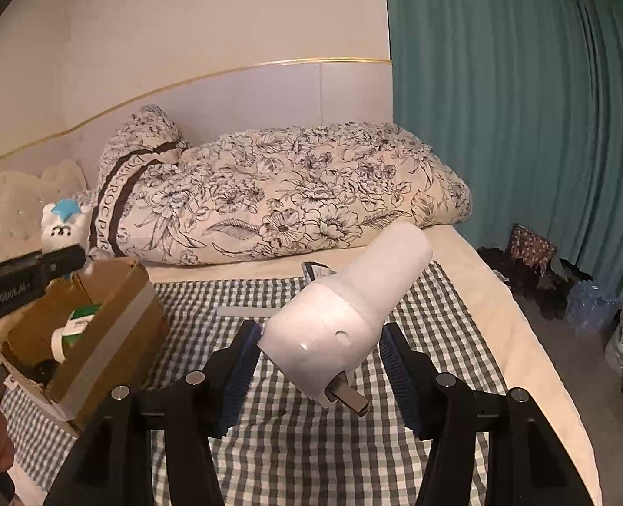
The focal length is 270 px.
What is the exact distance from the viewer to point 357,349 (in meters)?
0.101

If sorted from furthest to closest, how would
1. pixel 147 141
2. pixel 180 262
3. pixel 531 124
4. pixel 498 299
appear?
1. pixel 531 124
2. pixel 147 141
3. pixel 180 262
4. pixel 498 299

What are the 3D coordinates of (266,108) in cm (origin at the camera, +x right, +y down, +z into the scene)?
(-22.0, -69.3, 114.3)

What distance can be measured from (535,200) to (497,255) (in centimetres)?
48.6

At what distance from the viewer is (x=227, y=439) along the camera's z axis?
26.3cm

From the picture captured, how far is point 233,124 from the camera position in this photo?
3.894 feet

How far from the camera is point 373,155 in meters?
0.711

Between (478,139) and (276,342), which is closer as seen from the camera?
(276,342)

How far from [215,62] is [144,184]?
0.864 meters

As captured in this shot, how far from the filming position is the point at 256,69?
1045 millimetres

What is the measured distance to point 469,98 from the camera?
105.3cm

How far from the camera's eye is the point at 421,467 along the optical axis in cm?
20.4

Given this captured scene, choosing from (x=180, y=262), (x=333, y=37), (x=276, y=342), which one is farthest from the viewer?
(x=333, y=37)

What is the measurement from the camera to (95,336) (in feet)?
0.805

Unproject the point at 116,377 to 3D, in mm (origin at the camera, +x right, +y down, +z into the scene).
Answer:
(-267, 166, 264)

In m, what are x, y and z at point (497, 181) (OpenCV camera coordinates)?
(1.104, -0.433, 1.281)

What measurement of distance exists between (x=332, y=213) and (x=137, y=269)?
42.8 cm

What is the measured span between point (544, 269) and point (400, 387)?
198.7 centimetres

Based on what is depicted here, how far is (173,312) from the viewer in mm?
482

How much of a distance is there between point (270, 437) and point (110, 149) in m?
1.087

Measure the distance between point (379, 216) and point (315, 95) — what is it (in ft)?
2.684

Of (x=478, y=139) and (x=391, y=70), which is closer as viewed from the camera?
(x=391, y=70)

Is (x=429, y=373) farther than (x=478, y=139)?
No
